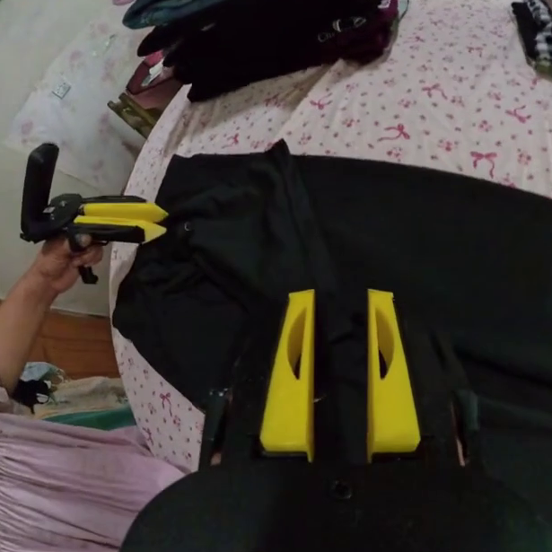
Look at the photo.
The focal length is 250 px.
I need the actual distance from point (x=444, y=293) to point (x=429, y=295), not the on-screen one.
They're about 1.3 cm apart.
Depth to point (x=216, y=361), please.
Roughly 27.7 cm from the viewpoint.
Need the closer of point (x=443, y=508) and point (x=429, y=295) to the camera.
Point (x=443, y=508) sits closer.
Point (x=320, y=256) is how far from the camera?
Roughly 23.8 cm.
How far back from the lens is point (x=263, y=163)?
Its depth is about 31.1 cm.
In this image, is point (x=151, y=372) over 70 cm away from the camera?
nope
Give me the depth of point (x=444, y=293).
Around 17.5 cm.
